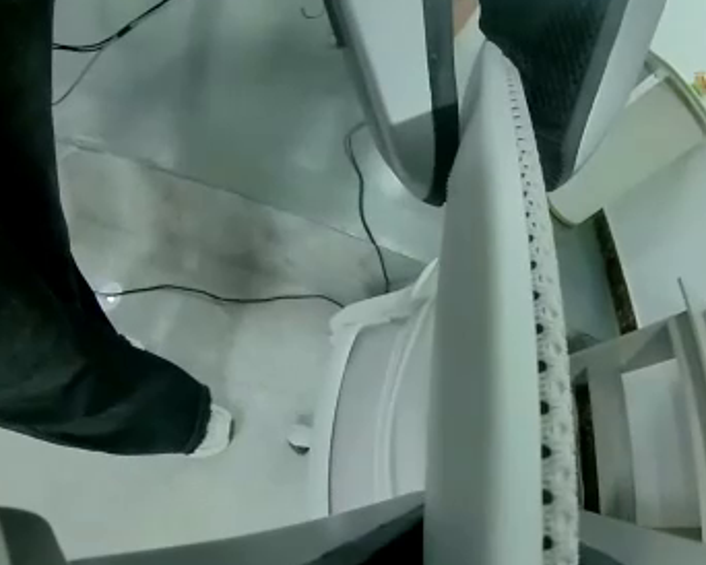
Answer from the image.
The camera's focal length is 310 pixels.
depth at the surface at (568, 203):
1.100 metres.
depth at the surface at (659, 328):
0.553 metres.
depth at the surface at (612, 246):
1.176 metres.
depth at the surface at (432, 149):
0.086 metres.
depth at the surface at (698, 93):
0.812 metres.
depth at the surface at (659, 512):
0.495 metres.
